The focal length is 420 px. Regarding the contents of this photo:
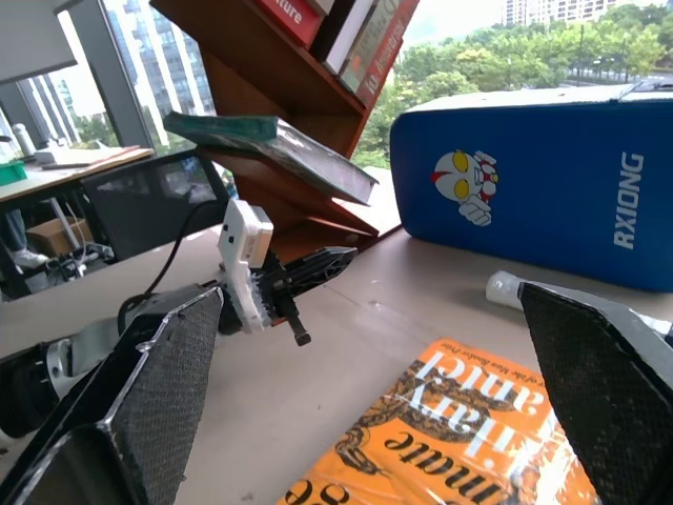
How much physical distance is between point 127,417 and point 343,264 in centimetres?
30.7

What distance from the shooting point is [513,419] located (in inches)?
9.85

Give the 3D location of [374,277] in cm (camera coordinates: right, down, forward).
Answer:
(5.1, 2.8, 47.9)

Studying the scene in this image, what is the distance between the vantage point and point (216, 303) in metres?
0.098

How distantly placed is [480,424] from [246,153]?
13.70 inches

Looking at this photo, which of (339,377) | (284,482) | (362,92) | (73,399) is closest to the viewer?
(73,399)

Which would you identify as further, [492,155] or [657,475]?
[492,155]

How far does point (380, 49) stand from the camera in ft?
1.659

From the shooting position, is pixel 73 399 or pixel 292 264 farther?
pixel 292 264

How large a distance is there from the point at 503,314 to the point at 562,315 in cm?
30.7

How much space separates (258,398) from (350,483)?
0.130 metres

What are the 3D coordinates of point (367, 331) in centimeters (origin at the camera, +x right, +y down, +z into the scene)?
(3.5, 7.5, 39.4)

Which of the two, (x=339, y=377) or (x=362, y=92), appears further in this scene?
(x=362, y=92)

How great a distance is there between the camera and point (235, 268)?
1.042ft

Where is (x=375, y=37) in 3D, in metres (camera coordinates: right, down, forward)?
(0.055, -0.257, 0.494)

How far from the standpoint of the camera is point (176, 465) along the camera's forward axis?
2.90 inches

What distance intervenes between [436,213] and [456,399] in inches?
10.72

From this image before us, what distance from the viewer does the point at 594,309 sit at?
2.97 inches

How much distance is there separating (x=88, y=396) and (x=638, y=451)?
0.273ft

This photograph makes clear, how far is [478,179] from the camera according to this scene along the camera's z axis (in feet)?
1.442

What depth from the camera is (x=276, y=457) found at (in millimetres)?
294

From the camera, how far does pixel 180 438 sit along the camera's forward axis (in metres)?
0.076

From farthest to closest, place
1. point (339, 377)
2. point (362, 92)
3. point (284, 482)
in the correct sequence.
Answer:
point (362, 92) > point (339, 377) > point (284, 482)
